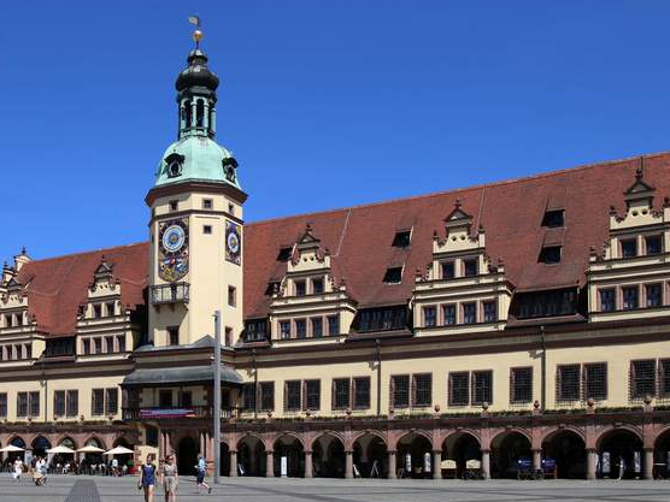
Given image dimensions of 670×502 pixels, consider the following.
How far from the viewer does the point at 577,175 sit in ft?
243

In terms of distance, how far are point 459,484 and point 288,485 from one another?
8.67 m

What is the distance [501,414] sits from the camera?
217 feet

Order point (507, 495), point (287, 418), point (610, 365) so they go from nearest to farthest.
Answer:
point (507, 495) < point (610, 365) < point (287, 418)

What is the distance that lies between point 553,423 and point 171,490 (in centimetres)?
3253

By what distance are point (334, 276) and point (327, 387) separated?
286 inches

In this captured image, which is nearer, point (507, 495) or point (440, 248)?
point (507, 495)

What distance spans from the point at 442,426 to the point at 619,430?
34.8 ft

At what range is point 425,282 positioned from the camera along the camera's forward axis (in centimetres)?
7080

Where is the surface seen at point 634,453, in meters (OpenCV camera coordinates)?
(16.14, 10.92, 63.10)

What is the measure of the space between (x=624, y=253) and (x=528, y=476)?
44.2ft

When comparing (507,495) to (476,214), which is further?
(476,214)

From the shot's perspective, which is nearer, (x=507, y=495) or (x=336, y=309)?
(x=507, y=495)

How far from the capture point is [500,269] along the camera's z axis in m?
67.9

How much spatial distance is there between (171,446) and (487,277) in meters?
25.3

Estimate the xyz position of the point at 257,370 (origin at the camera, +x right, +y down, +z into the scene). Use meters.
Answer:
(-5.24, 8.04, 77.96)

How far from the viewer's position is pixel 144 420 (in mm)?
79388

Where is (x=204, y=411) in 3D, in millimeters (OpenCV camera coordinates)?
(-8707, 10676, 76911)

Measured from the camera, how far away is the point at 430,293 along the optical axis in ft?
231

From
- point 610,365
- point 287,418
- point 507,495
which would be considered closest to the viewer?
point 507,495

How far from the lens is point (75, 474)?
79301 millimetres

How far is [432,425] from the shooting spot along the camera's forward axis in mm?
68650

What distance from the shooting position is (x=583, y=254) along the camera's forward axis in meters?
67.7
